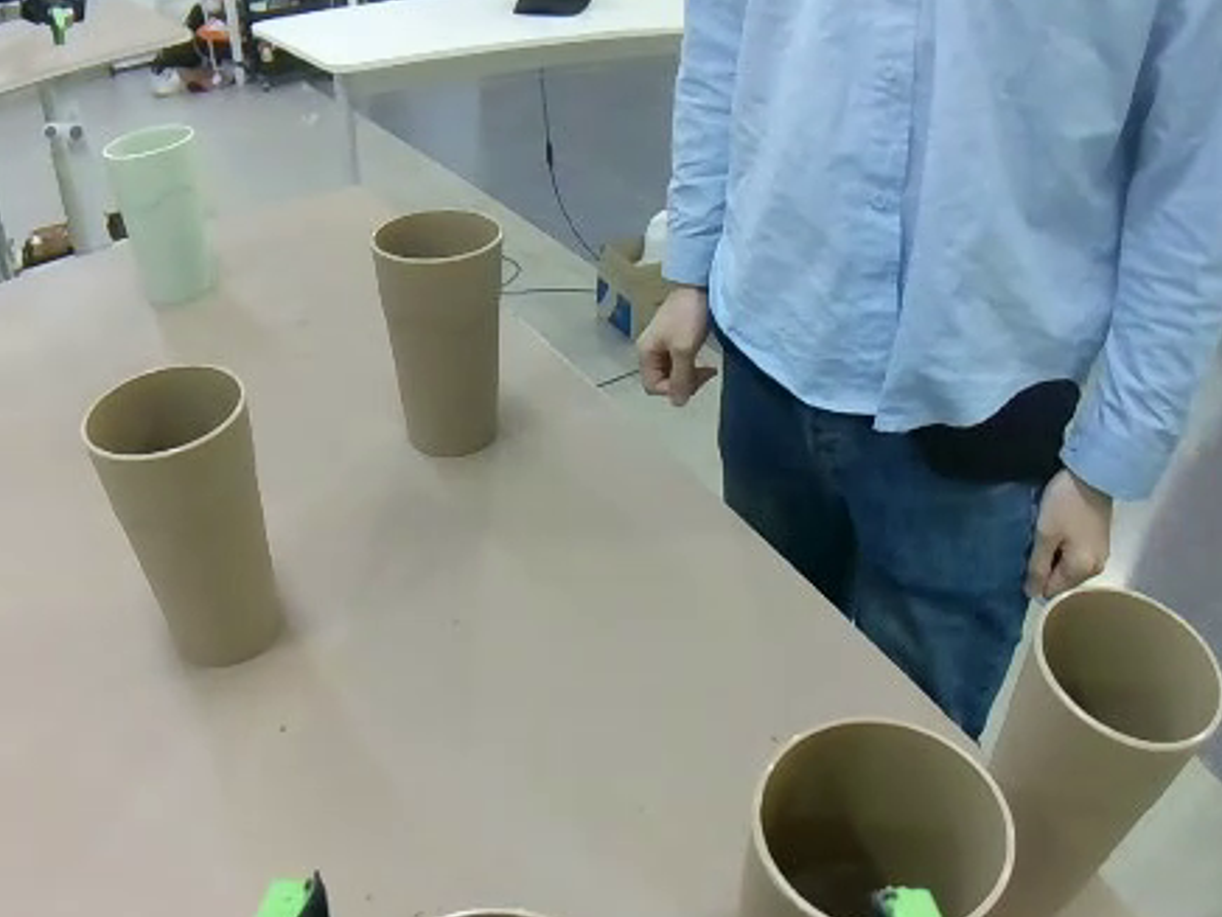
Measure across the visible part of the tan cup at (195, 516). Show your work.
Actual size ≈ 7.4 cm
Edges: (129, 539), (260, 495)
Size in pixels = sqrt((260 - 129)^2 + (539 - 495)^2) = 138 px
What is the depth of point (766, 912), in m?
0.304
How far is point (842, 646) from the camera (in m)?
0.579
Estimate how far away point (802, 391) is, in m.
0.746
